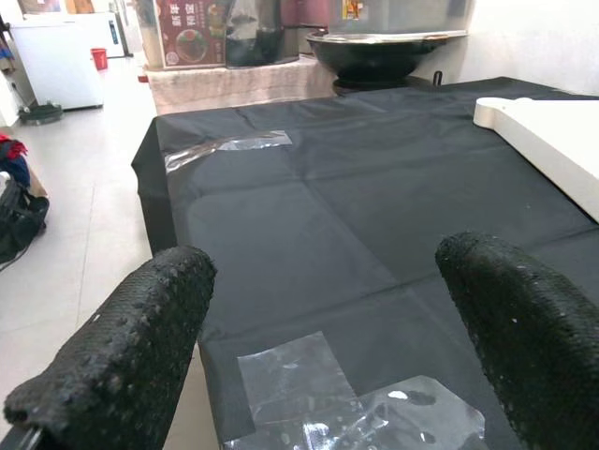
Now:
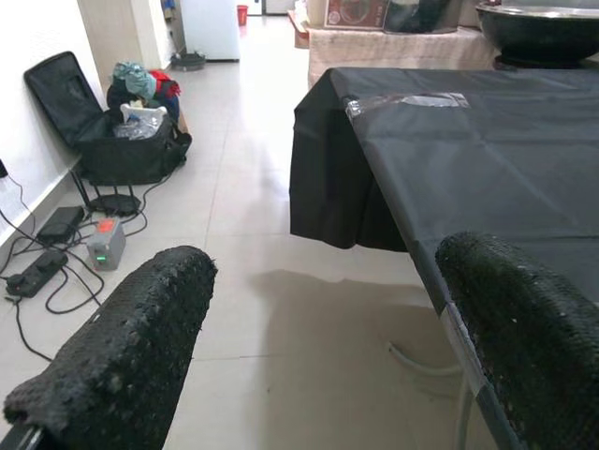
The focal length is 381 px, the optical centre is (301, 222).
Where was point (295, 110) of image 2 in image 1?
[132, 165]
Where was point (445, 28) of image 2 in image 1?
[286, 58]
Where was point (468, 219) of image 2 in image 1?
[264, 291]
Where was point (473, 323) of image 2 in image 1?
on the gripper
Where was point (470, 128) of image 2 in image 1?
[287, 170]
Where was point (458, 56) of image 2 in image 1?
[304, 83]
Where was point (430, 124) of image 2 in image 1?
[246, 171]
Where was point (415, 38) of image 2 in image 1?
[259, 71]
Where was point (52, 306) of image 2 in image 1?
out of view
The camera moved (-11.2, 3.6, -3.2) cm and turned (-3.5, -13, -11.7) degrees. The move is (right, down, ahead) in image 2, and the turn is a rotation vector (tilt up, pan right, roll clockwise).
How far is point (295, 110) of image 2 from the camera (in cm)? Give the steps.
Match in image 1: (132, 165)
Lens distortion: small
Without the rotation = (132, 165) rotated by (3.5, 13, 11.7) degrees = (242, 123)
Parallax in x = 242 − 295 = -53 px
Pixels from centre = 242 − 301 = -59 px
Depth = (focal length × move right − pixels from centre × move ahead) ÷ parallax = (381 × (-11.2) − (-59) × (-3.2)) ÷ (-53) = (-4267.2 − 188.8) ÷ (-53) = -4456 ÷ (-53) = 84.1 cm
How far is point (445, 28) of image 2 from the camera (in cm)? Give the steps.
Match in image 1: (286, 58)
Lens distortion: small
Without the rotation = (286, 58) rotated by (3.5, 13, 11.7) degrees = (412, 34)
Parallax in x = 412 − 445 = -33 px
Pixels from centre = 412 − 301 = 111 px
Depth = (focal length × move right − pixels from centre × move ahead) ÷ parallax = (381 × (-11.2) − 111 × (-3.2)) ÷ (-33) = (-4267.2 − (-355.2)) ÷ (-33) = -3912 ÷ (-33) = 118.5 cm
